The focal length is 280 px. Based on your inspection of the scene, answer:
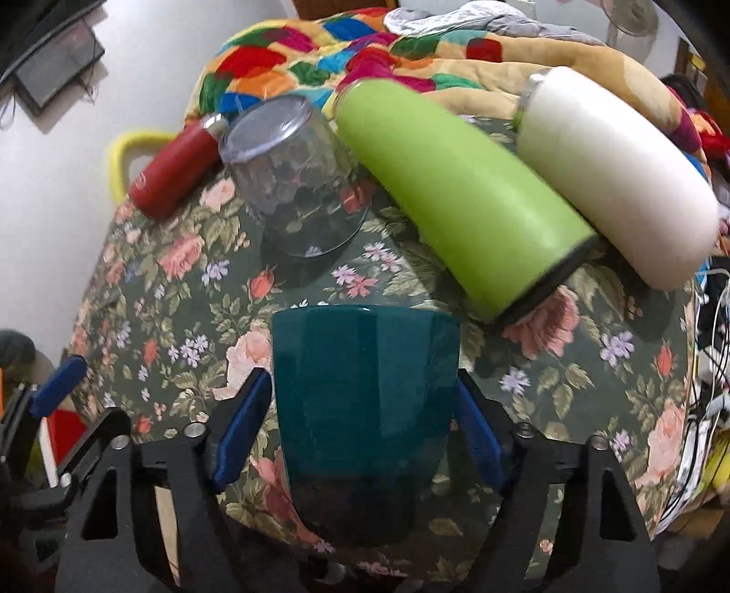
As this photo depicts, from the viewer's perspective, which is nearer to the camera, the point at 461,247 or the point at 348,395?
the point at 348,395

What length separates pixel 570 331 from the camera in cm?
11.9

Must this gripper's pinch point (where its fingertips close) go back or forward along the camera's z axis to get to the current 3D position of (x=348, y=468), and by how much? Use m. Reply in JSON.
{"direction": "back", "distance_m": 0.048}

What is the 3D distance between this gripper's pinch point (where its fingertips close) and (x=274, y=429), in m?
0.059

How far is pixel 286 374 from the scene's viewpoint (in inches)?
3.52

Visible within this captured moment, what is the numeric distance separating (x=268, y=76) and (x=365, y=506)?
67.3 cm

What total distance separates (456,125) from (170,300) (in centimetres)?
23.7

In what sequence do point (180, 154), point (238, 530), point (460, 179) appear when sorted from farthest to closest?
point (180, 154)
point (238, 530)
point (460, 179)

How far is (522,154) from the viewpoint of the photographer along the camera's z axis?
0.131 meters

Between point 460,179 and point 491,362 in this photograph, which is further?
point 491,362

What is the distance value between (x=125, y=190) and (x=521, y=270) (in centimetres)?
136.0

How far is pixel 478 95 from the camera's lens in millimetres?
311

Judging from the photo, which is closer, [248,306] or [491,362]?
[491,362]

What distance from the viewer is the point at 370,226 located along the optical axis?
17.1cm

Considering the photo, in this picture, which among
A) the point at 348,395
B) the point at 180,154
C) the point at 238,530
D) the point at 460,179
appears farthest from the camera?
the point at 180,154

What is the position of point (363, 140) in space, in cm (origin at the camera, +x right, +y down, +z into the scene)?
(0.5, -9.2, 14.3)

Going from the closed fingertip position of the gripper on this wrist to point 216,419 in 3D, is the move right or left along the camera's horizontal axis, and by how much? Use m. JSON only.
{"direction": "left", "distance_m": 0.046}

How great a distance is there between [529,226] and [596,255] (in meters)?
0.099

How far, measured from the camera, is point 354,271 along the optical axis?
0.163 metres

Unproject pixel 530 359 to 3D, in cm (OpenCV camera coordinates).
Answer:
(8.9, 2.9, 12.1)

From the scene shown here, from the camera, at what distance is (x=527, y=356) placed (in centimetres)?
12.2

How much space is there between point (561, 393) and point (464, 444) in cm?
5.7

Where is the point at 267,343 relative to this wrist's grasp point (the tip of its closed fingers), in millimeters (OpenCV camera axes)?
(-54, -12, 31)

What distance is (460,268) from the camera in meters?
0.112

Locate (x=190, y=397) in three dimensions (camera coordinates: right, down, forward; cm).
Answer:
(-11.4, 6.6, 16.2)

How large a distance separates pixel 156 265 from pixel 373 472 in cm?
26.3

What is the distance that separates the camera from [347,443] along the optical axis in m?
0.080
